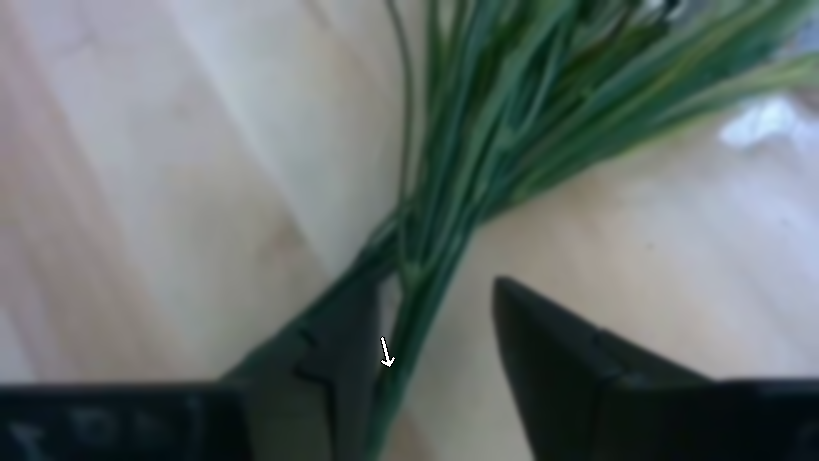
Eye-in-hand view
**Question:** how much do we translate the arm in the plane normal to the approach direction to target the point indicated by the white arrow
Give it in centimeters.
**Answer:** 1.5 cm left, then 1.7 cm down

